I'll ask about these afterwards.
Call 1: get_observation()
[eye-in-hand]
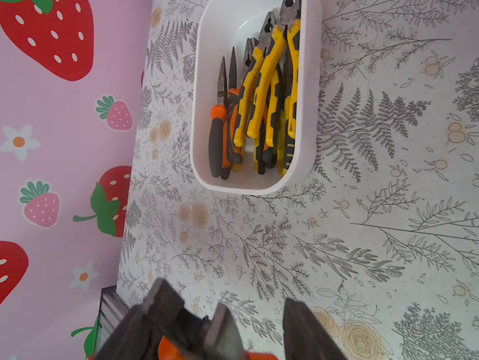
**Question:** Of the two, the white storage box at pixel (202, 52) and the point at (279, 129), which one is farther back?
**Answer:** white storage box at pixel (202, 52)

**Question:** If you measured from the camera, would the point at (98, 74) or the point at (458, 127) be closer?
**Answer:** point at (458, 127)

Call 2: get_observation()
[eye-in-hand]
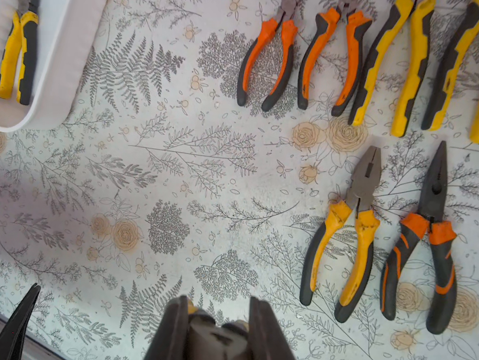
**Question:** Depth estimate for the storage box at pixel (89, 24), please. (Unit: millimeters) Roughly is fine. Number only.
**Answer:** 328

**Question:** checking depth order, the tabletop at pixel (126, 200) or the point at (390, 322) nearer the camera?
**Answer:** point at (390, 322)

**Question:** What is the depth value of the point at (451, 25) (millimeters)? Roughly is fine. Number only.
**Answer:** 275

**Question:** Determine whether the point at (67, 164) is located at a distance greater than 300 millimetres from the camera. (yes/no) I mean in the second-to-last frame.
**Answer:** yes

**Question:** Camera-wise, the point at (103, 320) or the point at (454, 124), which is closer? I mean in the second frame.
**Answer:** point at (454, 124)

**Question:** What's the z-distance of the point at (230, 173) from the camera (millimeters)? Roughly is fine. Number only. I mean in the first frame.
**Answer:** 380

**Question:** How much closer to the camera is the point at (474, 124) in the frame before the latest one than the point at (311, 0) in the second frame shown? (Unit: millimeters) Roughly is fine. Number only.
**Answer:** 58

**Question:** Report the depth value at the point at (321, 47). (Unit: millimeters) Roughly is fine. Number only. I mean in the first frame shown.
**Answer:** 322

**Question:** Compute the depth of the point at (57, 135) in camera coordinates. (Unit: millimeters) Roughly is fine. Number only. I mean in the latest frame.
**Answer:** 368

